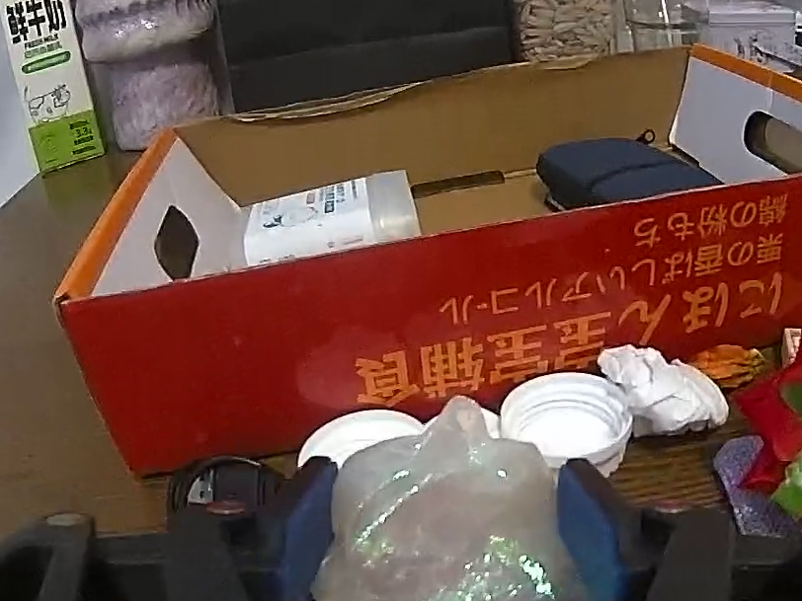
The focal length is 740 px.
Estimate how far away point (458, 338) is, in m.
0.23
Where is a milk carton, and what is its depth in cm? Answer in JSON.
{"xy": [48, 58], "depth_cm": 60.8}
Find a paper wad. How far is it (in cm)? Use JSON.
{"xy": [666, 394], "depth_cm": 21.2}
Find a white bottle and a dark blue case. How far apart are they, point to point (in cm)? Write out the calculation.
White bottle: pixel (325, 221), depth ≈ 30.8 cm
Dark blue case: pixel (616, 177), depth ≈ 35.3 cm
Difference in the image plane ≈ 13.7 cm
Depth difference = 35.3 - 30.8 = 4.5 cm
Total distance = √(difference in the image plane² + depth difference²) = √(13.7² + 4.5²) = 14.4 cm
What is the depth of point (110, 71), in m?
0.63
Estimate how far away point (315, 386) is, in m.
0.23
